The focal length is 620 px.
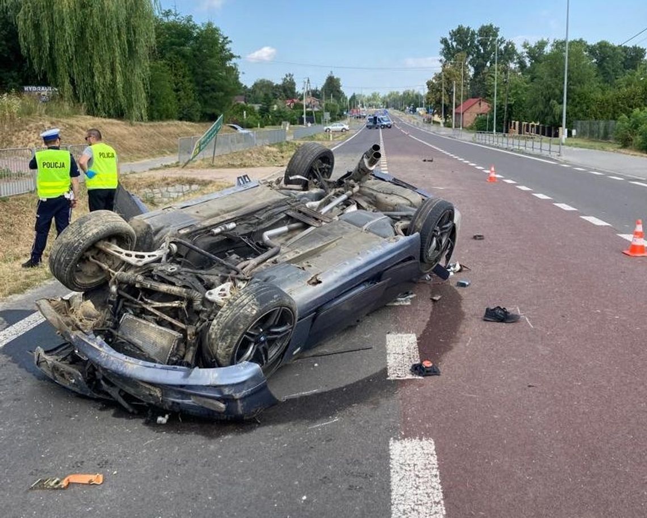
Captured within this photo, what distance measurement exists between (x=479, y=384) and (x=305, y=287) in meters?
1.36

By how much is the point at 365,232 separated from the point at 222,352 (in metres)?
2.06

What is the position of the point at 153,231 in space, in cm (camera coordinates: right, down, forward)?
(-141, -23, 515)

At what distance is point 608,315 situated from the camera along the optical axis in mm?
5543

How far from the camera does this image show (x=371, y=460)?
334cm

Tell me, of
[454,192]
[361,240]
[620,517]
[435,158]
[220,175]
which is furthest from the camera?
[435,158]

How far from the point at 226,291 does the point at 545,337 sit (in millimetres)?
2692

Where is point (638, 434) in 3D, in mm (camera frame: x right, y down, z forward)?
(1784, 996, 3516)

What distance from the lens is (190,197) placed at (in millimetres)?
13898

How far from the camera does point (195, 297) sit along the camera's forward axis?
3.98 meters

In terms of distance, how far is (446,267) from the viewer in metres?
6.71

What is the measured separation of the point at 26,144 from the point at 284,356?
2051cm

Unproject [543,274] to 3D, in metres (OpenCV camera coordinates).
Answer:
(2.47, 0.17, 6.97)

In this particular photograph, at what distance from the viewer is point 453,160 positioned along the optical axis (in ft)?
86.7

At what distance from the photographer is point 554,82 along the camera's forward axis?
5803 centimetres

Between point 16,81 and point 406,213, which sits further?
point 16,81

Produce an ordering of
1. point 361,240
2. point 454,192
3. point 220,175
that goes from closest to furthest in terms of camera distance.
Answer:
point 361,240 → point 454,192 → point 220,175

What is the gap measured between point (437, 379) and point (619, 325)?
199 centimetres

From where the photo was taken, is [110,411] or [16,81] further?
[16,81]

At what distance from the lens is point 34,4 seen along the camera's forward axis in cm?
2530

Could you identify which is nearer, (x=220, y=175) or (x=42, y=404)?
(x=42, y=404)

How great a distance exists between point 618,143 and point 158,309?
37.4 meters

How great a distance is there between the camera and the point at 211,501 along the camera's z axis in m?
3.00
